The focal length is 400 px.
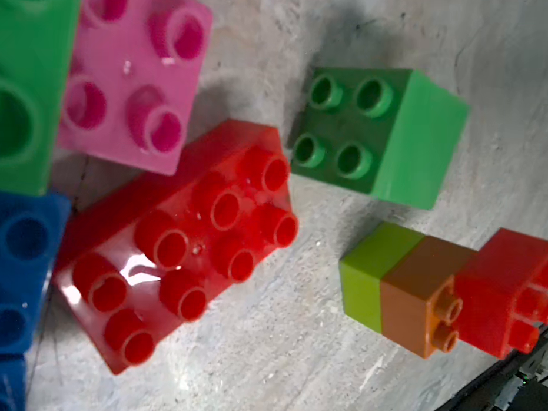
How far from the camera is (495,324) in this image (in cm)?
15.8

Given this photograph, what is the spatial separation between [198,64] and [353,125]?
0.058 metres

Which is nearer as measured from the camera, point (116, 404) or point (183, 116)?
point (183, 116)

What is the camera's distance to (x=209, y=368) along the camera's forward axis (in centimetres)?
14.1

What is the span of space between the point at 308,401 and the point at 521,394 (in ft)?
1.039

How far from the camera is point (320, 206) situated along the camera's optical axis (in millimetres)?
161

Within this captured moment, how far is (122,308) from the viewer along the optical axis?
0.086 meters

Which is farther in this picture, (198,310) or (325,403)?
(325,403)

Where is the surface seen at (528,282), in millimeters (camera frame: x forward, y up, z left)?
(158, -27, -87)

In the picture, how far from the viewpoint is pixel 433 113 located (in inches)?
5.20

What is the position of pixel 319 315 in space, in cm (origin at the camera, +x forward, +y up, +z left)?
(18.2, -4.7, -1.9)

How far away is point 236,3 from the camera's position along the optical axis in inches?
4.45

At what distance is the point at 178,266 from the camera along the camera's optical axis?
0.095 metres

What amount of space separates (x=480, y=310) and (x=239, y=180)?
0.109 metres

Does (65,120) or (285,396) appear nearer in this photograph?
(65,120)

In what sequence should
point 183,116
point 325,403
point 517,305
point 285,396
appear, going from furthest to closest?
point 325,403, point 285,396, point 517,305, point 183,116

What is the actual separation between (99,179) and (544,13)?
245 mm

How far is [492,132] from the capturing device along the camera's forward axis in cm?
24.8

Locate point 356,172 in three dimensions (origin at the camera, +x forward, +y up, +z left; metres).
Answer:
(0.122, 0.008, -0.022)

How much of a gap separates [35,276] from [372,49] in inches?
5.30

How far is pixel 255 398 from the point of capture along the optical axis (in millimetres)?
166

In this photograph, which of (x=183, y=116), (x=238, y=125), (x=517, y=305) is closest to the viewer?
(x=183, y=116)
